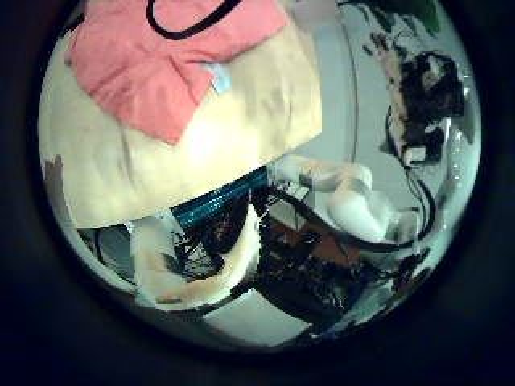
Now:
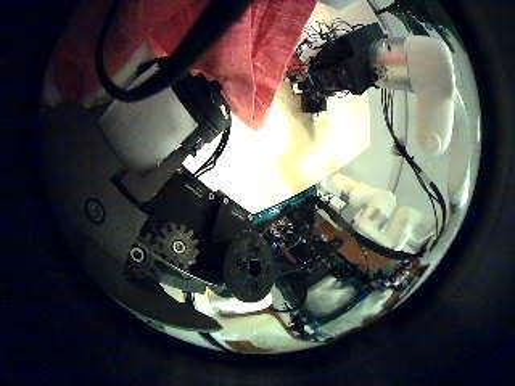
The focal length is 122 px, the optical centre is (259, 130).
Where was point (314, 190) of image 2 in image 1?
[265, 178]
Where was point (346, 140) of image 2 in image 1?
[299, 118]
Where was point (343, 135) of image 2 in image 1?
[295, 111]
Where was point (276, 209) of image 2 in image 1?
[216, 204]
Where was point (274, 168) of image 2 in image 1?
[206, 126]
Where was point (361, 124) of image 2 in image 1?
[313, 107]
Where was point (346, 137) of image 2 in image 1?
[299, 114]
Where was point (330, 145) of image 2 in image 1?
[281, 116]
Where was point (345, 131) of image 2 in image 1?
[297, 106]
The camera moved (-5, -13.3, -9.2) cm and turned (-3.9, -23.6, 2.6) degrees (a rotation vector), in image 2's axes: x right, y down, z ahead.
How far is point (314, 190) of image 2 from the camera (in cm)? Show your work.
In image 1: (265, 178)
Lens distortion: too large to triangulate
Estimated depth ≈ 48.1 cm
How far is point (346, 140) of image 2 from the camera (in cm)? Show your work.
In image 1: (299, 118)
Lens distortion: too large to triangulate
Estimated depth ≈ 45.2 cm
